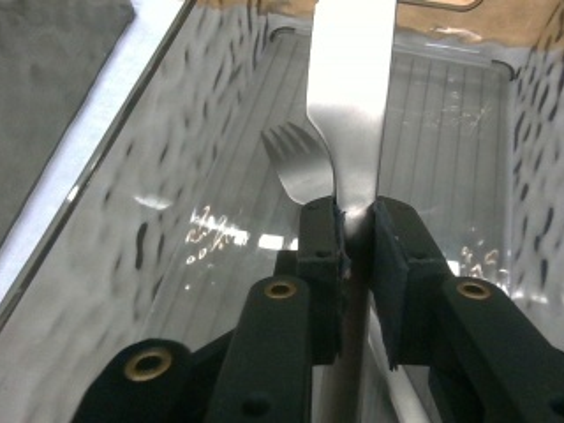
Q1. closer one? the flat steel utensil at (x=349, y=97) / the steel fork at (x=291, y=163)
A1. The flat steel utensil

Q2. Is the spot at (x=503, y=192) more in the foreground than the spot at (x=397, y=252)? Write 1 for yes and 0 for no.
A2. 0

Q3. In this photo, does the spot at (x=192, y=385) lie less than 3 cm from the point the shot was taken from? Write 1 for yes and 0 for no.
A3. 0

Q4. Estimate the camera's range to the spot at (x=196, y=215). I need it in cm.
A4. About 18.5 cm

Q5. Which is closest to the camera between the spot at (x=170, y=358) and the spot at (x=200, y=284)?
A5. The spot at (x=170, y=358)

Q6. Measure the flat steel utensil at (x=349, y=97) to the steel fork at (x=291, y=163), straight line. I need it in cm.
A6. About 9.0 cm

